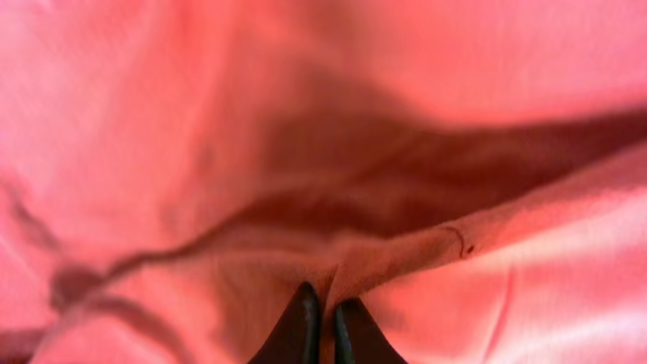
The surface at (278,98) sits 16 centimeters from the camera.
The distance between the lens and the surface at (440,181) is 15 centimeters.
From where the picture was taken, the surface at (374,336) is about 6 centimeters away.
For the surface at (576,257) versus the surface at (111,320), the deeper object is the surface at (111,320).
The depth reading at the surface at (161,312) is 16 centimeters.
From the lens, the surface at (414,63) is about 15 centimeters away.
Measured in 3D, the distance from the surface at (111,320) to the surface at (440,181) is 18 centimeters.
